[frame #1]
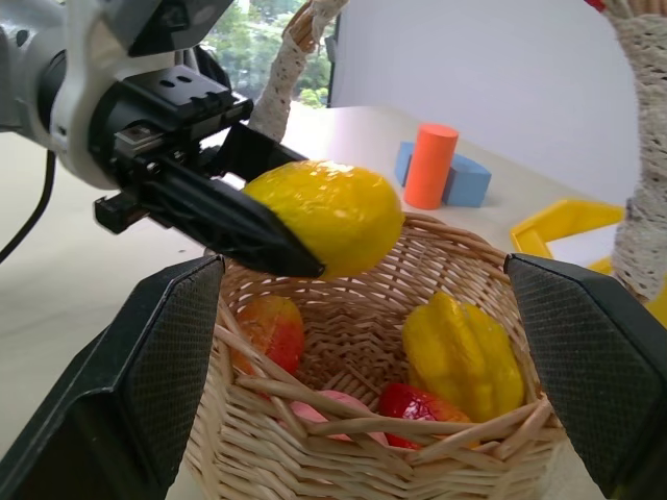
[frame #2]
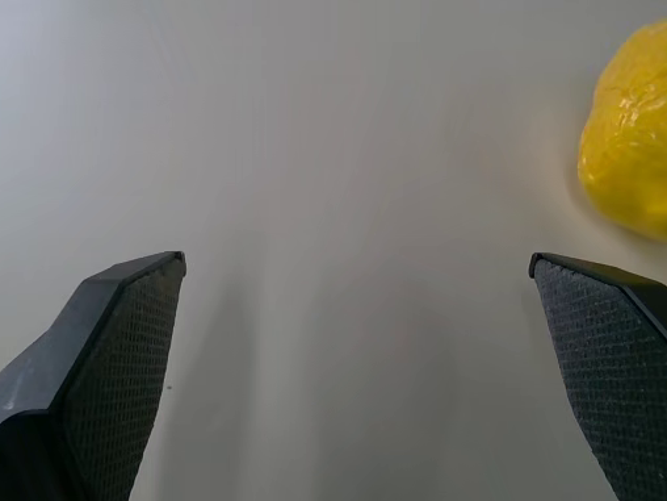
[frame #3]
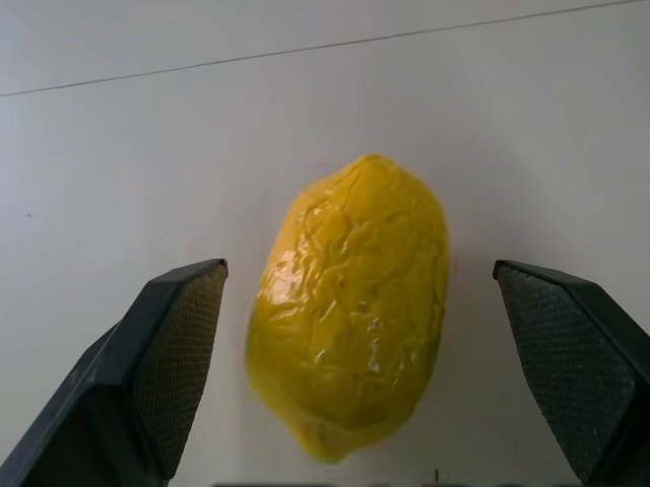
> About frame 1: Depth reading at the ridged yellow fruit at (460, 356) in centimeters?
Its depth is about 22.6 centimetres.
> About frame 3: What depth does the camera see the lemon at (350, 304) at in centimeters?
Its depth is about 8.3 centimetres.
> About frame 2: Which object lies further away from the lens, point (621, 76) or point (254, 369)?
I think point (621, 76).
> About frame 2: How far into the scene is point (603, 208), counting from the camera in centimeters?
Point (603, 208) sits about 14.7 centimetres away.
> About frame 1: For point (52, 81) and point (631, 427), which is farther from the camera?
The more distant is point (52, 81).
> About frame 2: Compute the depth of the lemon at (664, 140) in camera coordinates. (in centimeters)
About 13.2 centimetres.
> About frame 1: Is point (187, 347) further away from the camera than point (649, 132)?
no
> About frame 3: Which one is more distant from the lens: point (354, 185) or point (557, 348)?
Looks like point (354, 185).
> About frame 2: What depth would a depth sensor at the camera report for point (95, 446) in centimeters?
The depth is 6.4 centimetres.
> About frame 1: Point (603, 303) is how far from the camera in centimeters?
Around 6.9 centimetres.
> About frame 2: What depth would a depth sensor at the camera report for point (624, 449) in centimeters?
7.5 centimetres or so.
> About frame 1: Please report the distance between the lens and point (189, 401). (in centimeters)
That's 7.7 centimetres.
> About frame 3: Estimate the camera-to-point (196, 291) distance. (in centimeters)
About 8.0 centimetres.
